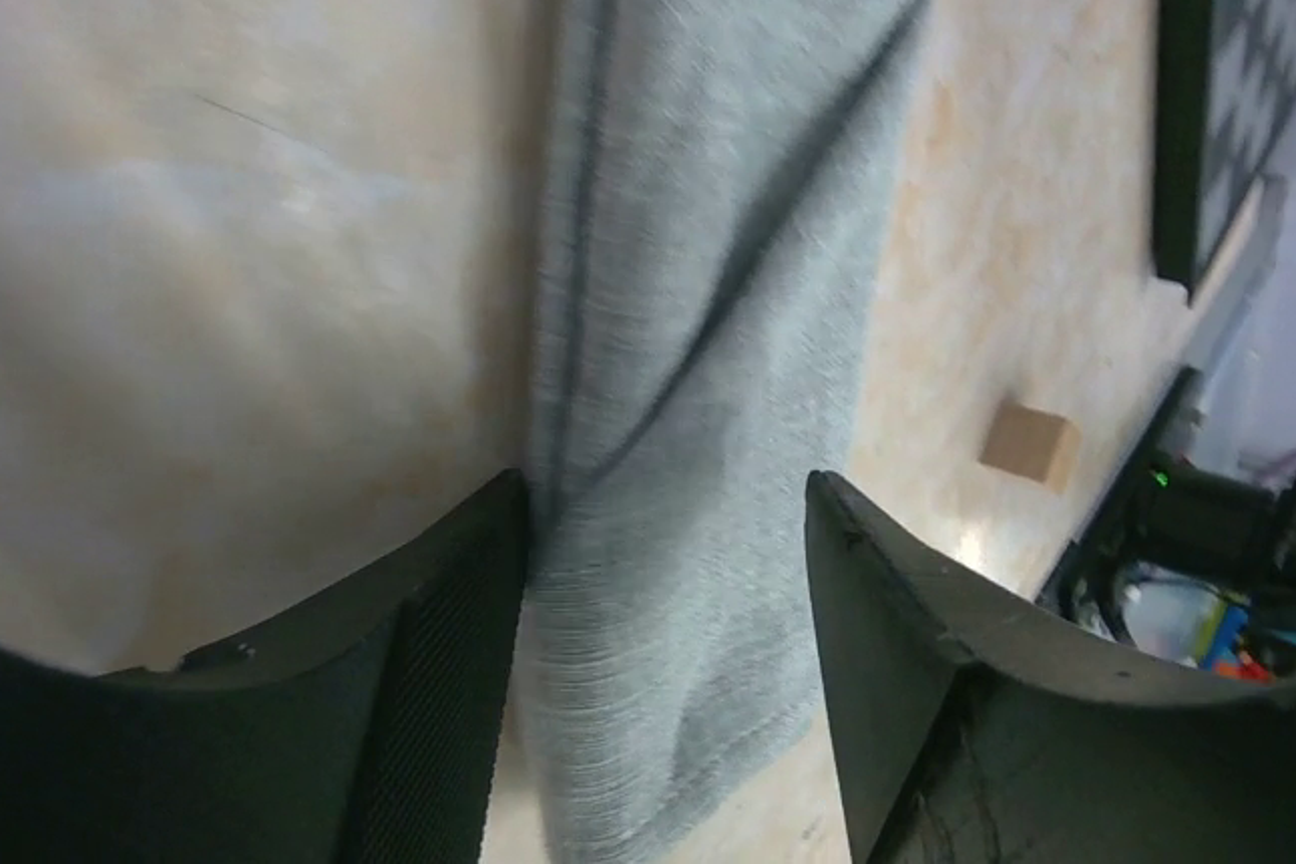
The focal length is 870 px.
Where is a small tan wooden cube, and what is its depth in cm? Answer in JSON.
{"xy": [1029, 451], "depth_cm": 31.1}
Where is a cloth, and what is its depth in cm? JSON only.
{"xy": [746, 1], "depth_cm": 14.9}
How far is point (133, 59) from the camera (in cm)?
9.4
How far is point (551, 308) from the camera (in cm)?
14.1
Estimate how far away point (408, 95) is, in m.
0.119
